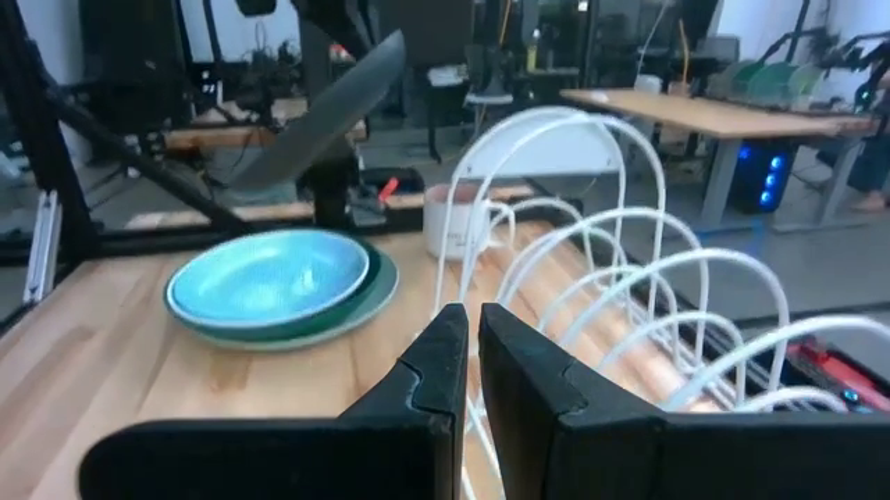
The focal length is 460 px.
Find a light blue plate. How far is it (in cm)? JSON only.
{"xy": [276, 275], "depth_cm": 57.3}
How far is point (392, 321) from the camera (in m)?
0.52
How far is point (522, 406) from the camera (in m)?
0.07
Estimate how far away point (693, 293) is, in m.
2.23
